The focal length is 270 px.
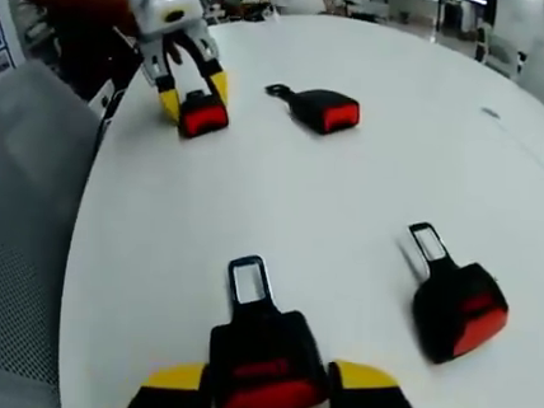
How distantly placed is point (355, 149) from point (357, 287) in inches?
5.64

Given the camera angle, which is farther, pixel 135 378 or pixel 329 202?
pixel 329 202

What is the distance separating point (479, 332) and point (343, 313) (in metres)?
0.08

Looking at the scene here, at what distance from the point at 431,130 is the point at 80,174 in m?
0.43

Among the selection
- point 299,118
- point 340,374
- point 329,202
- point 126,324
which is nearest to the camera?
point 340,374

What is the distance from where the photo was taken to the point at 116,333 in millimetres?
131

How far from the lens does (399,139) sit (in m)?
0.26

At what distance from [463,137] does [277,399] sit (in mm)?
338

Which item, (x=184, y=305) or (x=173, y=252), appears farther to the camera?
(x=173, y=252)

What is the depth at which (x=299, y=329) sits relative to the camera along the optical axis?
11.7cm

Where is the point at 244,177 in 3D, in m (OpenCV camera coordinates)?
(-0.022, -0.022, 0.222)

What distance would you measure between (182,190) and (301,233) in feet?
0.36

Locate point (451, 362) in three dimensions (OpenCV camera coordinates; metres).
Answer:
(0.102, 0.082, 0.104)

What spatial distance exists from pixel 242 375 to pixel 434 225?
164 millimetres

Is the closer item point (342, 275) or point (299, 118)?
point (342, 275)

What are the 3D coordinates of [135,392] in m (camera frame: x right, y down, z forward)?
(-0.075, 0.100, 0.105)

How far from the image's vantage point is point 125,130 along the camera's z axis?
0.33 m

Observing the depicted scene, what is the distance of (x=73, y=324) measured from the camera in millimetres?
134

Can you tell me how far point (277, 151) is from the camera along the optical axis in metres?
0.25

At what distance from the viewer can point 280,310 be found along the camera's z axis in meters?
0.14

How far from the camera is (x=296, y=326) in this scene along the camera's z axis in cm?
11.9

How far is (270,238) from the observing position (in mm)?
175

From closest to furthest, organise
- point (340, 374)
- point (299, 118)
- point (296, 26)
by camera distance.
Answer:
point (340, 374), point (299, 118), point (296, 26)
